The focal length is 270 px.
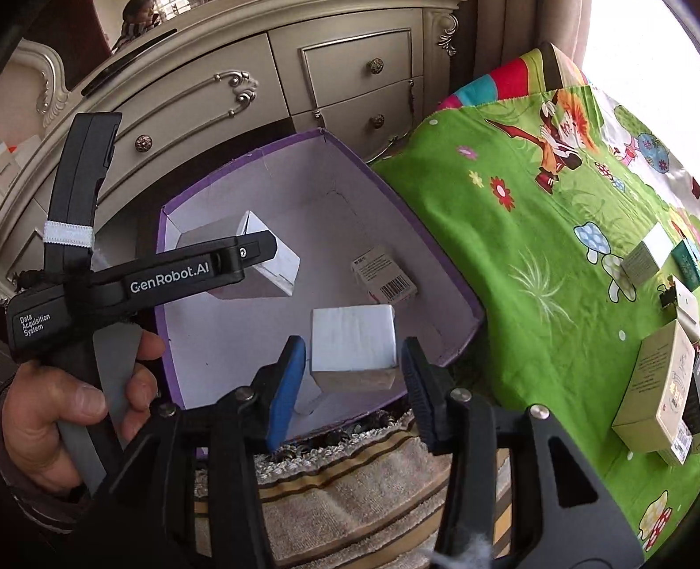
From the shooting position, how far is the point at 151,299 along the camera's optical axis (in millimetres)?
87

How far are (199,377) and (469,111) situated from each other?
1.353ft

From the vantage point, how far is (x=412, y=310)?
277 millimetres

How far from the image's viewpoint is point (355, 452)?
13.3 cm

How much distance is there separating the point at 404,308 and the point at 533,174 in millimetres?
213

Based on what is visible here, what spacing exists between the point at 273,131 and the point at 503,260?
0.380 meters

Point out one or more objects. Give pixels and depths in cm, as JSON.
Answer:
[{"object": "striped rug", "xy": [350, 483], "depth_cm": 11.0}, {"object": "cartoon-printed green cloth", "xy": [526, 271], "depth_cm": 18.6}]

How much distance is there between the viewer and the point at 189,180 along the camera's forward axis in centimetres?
37.6

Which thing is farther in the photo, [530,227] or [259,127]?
[259,127]

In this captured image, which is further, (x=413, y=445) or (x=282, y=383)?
(x=413, y=445)

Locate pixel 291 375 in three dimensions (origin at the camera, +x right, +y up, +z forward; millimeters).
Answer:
(-22, -33, 95)

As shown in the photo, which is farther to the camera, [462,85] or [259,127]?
[462,85]

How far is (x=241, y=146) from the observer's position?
0.374 m

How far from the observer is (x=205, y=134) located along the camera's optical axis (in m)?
0.326

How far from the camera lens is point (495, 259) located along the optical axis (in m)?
0.186

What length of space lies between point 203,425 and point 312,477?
0.268 ft

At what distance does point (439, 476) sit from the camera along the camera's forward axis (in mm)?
110

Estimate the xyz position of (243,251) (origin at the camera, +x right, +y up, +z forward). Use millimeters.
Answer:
(-58, 17, 139)
